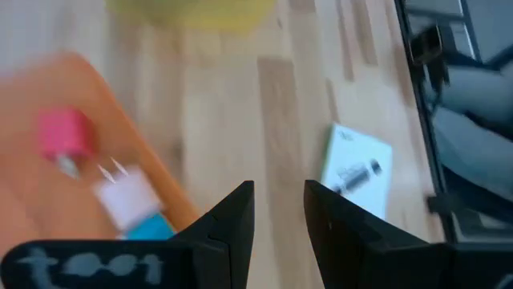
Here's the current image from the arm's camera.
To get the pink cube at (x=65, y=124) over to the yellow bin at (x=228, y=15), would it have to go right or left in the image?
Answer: Right.
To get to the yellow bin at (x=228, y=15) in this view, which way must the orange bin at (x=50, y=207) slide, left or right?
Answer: Right.
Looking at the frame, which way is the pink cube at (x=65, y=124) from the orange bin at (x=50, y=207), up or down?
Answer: Up.
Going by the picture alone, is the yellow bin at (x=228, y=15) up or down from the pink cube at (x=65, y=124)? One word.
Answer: Up.
